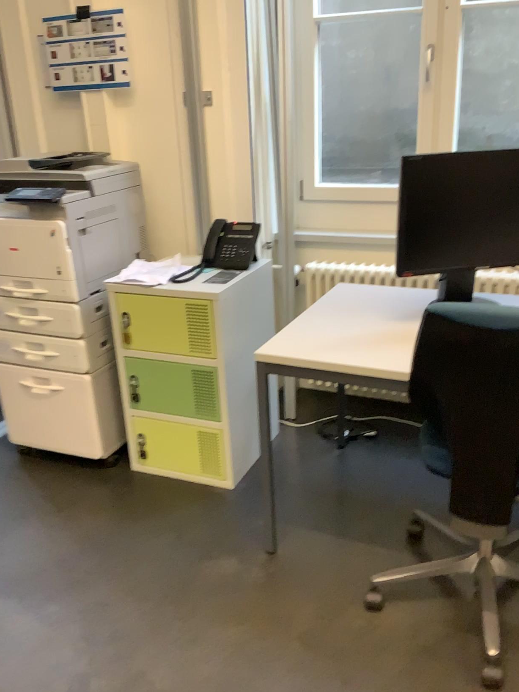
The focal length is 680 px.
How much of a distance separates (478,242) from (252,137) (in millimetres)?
1231

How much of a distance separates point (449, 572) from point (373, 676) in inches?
16.4

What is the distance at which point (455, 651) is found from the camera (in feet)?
6.01

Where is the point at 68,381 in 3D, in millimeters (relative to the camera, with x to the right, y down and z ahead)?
(-767, 143, 2715)

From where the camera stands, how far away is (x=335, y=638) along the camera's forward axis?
1897 millimetres

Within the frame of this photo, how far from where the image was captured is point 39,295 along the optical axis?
261 centimetres

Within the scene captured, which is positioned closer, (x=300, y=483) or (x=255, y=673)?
(x=255, y=673)

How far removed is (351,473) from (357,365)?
96cm

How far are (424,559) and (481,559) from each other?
0.97 feet

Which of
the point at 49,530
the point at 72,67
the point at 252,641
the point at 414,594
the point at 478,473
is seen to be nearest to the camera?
the point at 478,473

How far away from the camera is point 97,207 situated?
260 centimetres

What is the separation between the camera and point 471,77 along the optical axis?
444 cm

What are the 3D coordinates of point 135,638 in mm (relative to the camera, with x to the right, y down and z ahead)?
(-357, 841, 1930)

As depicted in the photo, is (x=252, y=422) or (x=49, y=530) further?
(x=252, y=422)

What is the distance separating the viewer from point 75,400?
2.75 metres

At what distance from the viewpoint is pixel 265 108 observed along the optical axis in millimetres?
2968

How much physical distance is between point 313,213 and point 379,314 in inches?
45.0

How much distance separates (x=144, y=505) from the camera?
2.57 metres

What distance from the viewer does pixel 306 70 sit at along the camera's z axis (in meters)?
3.06

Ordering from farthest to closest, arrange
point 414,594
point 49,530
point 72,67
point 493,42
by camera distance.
point 493,42
point 72,67
point 49,530
point 414,594

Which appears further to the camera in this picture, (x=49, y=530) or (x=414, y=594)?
(x=49, y=530)

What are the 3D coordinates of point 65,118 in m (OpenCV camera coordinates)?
(-0.88, -1.03, 3.08)

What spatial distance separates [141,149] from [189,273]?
0.68 m
